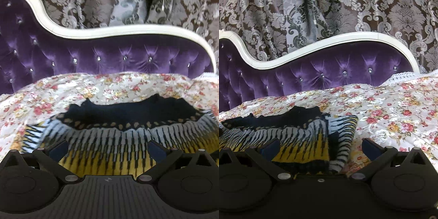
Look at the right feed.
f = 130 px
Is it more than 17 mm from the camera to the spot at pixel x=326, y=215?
yes
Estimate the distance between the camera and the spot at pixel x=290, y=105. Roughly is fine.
approximately 382 mm
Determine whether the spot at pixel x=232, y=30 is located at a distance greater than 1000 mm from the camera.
no
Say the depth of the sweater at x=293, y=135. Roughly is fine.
approximately 201 mm
